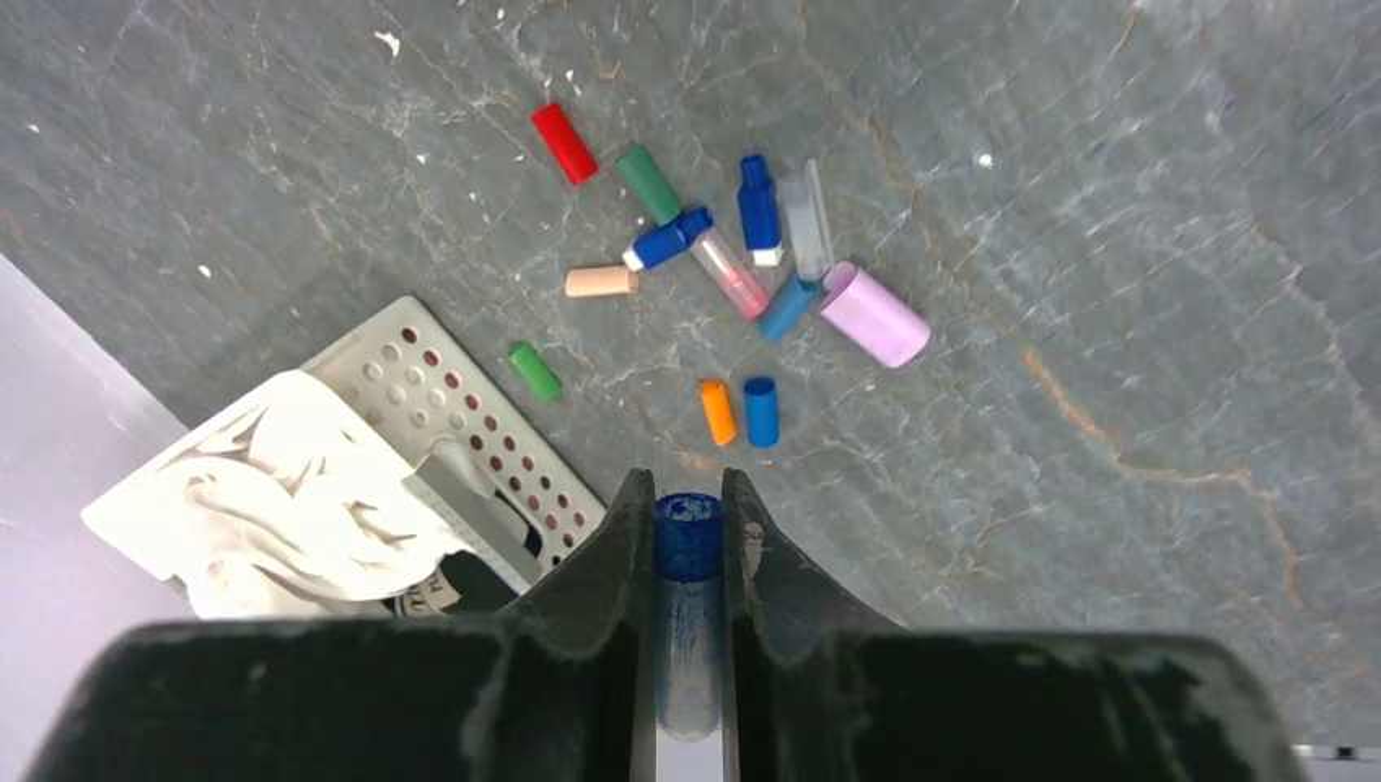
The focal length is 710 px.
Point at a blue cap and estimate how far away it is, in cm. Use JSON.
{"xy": [759, 390], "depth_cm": 31.7}
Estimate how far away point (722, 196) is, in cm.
27.3
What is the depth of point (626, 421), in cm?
36.5
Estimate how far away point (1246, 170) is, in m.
0.218
